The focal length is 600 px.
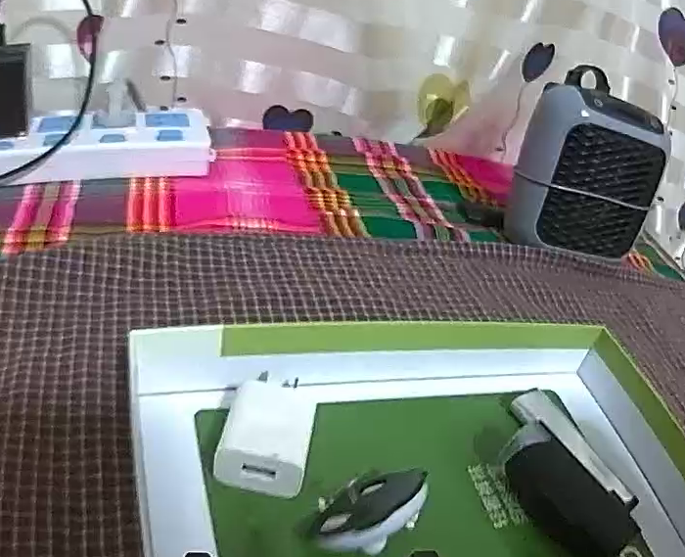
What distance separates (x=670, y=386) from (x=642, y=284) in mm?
138

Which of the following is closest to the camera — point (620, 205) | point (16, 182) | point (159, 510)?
point (159, 510)

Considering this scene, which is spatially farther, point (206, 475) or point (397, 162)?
point (397, 162)

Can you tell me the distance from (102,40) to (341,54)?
199mm

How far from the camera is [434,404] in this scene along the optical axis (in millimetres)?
274

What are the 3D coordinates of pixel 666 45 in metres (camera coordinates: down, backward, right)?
(-0.268, -0.549, 0.342)

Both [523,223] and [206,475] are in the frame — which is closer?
[206,475]

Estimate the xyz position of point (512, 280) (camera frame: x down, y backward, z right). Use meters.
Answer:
(-0.002, -0.397, 0.114)

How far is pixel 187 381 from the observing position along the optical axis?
24.4cm

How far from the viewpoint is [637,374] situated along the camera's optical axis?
28.0 centimetres

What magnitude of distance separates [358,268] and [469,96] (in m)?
0.270

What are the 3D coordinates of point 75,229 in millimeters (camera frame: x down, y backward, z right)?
(-36, -343, -160)

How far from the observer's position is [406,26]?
19.59 inches

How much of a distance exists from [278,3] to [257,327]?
329mm

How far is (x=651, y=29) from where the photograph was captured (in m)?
0.542

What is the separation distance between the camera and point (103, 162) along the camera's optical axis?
400 mm

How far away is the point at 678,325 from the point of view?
425mm

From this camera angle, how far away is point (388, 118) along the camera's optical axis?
556 mm

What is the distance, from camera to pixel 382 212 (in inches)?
17.18

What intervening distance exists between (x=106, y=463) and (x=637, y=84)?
0.616 m

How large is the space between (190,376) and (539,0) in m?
0.452

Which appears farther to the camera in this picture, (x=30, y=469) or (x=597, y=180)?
(x=597, y=180)

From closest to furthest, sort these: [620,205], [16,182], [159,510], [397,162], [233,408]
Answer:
[159,510] → [233,408] → [16,182] → [620,205] → [397,162]
